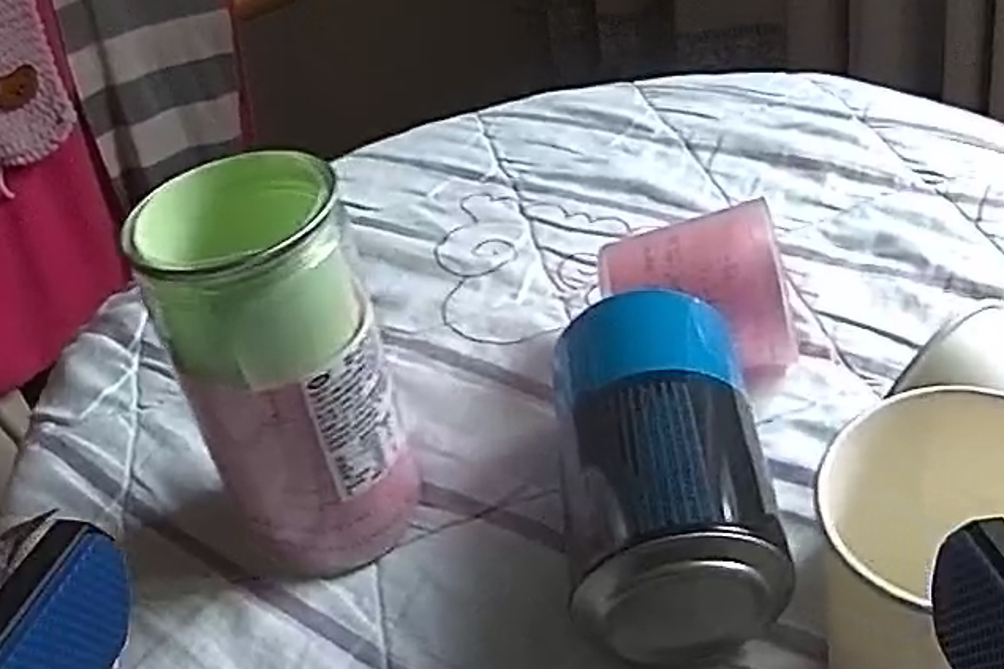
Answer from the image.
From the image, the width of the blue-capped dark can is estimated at 5.9 cm.
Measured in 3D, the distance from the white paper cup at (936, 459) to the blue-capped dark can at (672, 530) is 7.1 cm.
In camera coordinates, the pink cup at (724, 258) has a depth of 33.9 cm.
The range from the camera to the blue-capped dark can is 23.9 cm.
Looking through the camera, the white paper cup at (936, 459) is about 23.0 cm away.
